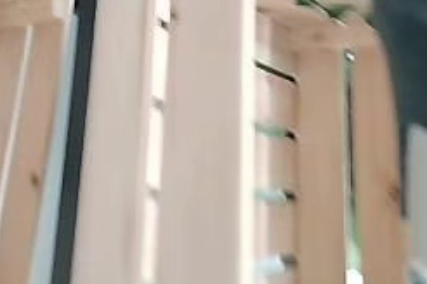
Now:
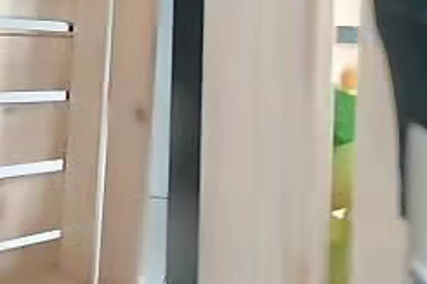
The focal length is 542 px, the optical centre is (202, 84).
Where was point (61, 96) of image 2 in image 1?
out of view
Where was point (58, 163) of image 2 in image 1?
out of view
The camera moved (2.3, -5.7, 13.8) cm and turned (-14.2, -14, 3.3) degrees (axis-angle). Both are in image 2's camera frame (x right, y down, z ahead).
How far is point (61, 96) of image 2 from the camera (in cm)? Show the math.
In image 1: out of view, so can't triangulate
Depth ≈ 48.7 cm
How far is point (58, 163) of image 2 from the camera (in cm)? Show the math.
In image 1: out of view, so can't triangulate
Depth ≈ 48.6 cm
